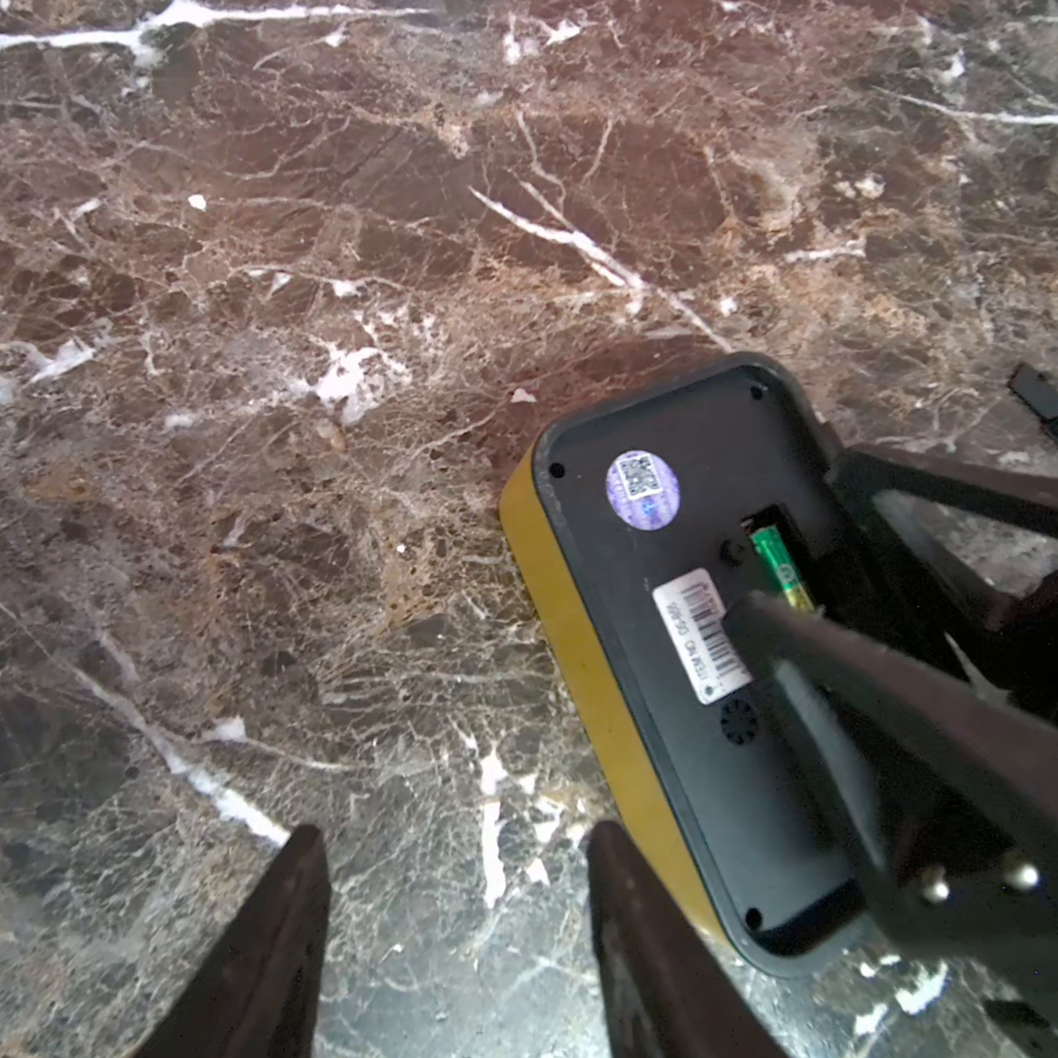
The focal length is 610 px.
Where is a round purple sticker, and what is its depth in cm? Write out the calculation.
Pixel: (641, 477)
Edge pixels: (617, 458), (669, 522)
Size in pixels = √((669 - 617)² + (522 - 458)²) = 82 px
True size ≈ 2.3 cm
Depth = focal length × true size / size in pixels = 610 × 2.3 / 82 = 17.1 cm
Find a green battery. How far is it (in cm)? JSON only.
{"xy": [768, 538], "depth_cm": 18.4}
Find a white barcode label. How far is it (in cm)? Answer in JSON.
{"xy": [689, 602], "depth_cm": 17.5}
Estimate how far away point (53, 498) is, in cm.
18.7
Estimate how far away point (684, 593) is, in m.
0.175
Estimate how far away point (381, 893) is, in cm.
17.4
